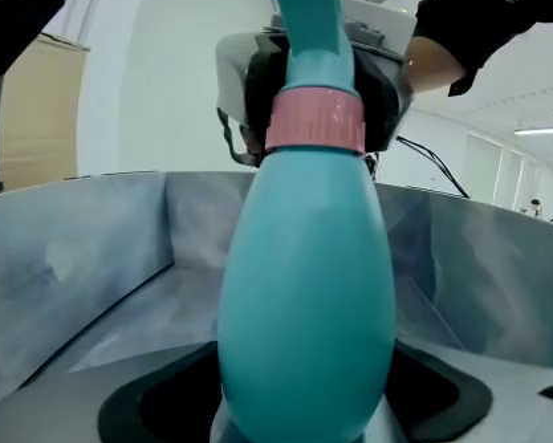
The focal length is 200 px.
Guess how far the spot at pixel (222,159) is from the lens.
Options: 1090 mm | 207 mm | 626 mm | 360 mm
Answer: 1090 mm
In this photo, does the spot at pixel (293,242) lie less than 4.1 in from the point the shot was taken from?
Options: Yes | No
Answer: Yes
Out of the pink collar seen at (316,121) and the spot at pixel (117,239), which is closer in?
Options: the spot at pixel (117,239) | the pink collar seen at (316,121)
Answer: the pink collar seen at (316,121)
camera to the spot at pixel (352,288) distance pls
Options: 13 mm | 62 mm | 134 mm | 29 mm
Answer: 62 mm
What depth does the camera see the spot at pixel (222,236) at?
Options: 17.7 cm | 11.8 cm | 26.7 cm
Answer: 26.7 cm
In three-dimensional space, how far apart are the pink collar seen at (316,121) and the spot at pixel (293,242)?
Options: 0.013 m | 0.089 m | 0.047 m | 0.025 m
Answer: 0.047 m
